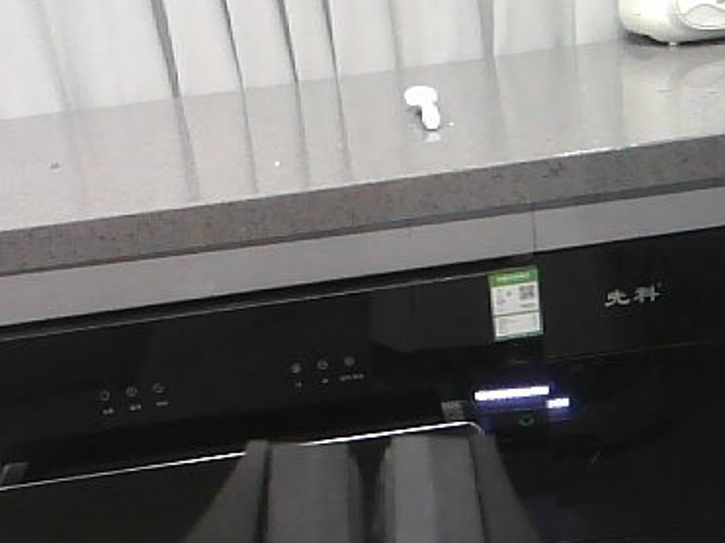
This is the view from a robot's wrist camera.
Q: How far is the surface at column 530, row 10 to the surface at column 229, row 36? Use millimeters. Return JSON.
A: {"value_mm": 445}
Q: Is the separation between the surface at column 618, row 532 and the camera under 500 millimetres? Return JSON.
A: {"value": false}
Q: Checking: how far is the surface at column 202, row 471 from the surface at column 159, row 446? Use millimeters. Return JSON.
A: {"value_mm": 49}
Q: Distance of the surface at column 202, row 471 from the lens? Use millimeters. Return JSON.
A: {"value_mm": 896}
Q: Camera-to-surface at column 126, row 495 range? Use millimeters. Return JSON.
A: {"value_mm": 908}
Q: If you measured from the camera, would the surface at column 714, row 446 or the surface at column 530, row 10 be closer? Return JSON.
A: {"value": "surface at column 714, row 446"}
Q: Assess if the surface at column 159, row 446 is at a larger distance from the camera than the surface at column 229, row 36. Return JSON.
A: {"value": false}
Q: How far from the surface at column 126, row 495 is the surface at column 618, row 532? Use millimeters. Return JSON.
A: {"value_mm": 486}
